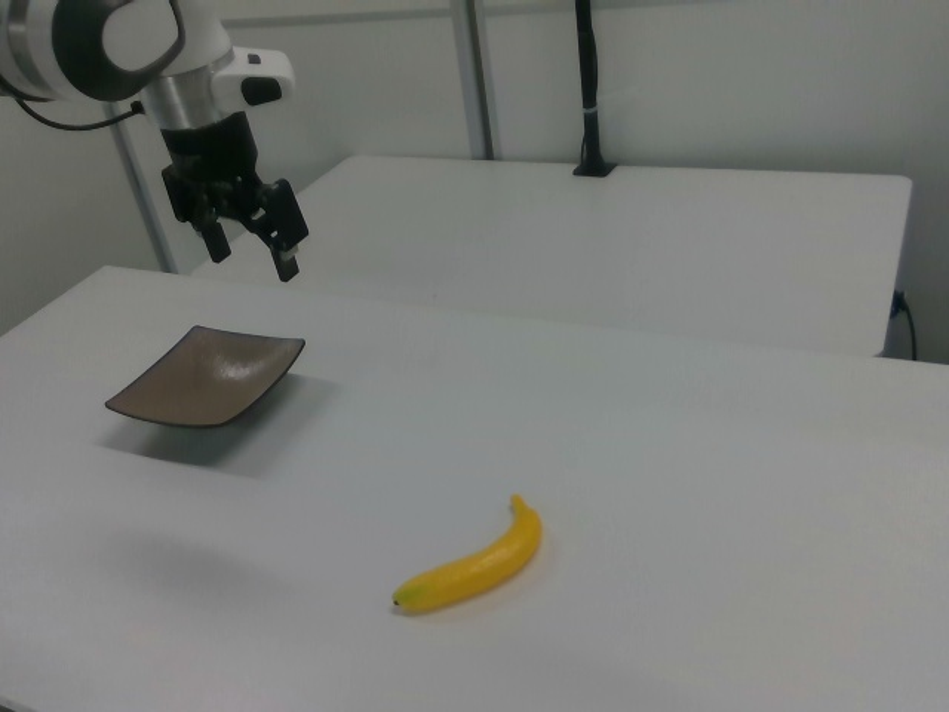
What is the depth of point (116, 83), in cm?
65.8
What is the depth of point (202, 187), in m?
0.847
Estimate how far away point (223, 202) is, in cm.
83.0
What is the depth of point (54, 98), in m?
0.680
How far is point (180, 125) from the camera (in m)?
0.759
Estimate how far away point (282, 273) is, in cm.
86.7
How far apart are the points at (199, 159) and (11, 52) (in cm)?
17.4
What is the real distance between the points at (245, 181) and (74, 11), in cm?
21.9
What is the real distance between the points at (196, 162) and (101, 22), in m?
0.171
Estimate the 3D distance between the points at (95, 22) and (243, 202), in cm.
22.5
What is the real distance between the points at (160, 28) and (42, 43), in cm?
8.5
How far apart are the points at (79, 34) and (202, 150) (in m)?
0.165
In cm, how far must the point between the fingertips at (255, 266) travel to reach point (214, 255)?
4.6
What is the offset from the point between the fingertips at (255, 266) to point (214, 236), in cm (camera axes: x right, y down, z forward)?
-4.2, -3.0, 0.2
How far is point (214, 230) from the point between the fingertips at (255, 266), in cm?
5.5
